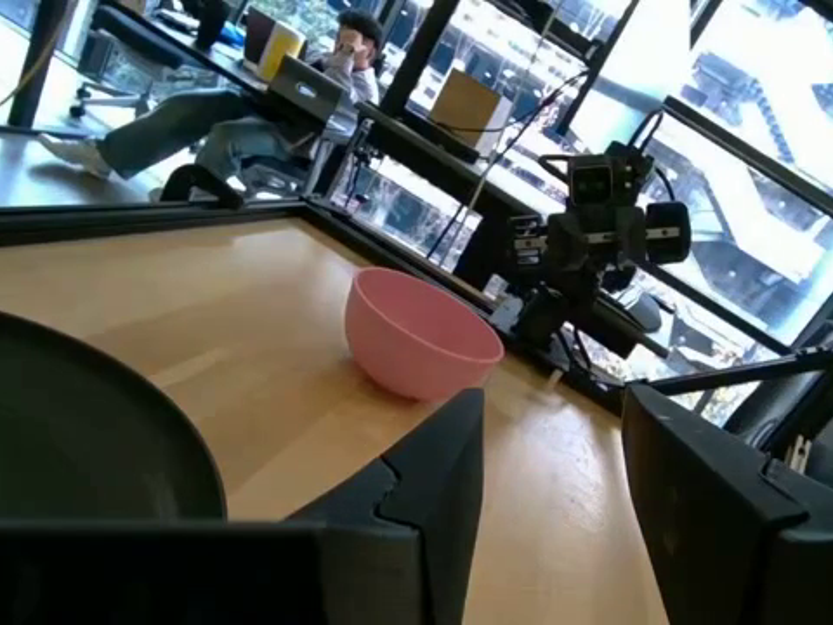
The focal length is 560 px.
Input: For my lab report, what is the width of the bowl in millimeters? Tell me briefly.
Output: It's about 130 mm across.
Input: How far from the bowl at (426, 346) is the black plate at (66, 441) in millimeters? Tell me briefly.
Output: Looks like 236 mm.
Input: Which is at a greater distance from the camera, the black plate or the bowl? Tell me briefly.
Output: The bowl is the more distant one.
